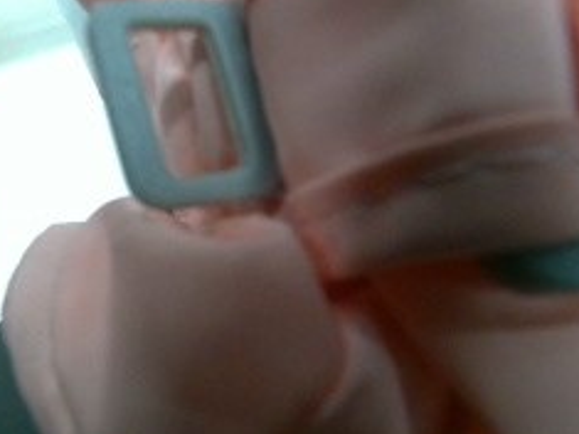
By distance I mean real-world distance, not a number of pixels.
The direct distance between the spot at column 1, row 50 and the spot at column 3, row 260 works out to 9.2 cm.
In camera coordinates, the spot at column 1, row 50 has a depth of 23.4 cm.
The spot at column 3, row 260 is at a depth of 21.0 cm.
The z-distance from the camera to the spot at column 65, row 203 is 21.7 cm.
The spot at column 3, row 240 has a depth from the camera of 21.2 cm.
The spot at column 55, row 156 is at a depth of 22.3 cm.
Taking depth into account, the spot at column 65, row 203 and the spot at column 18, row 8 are 8.7 cm apart.
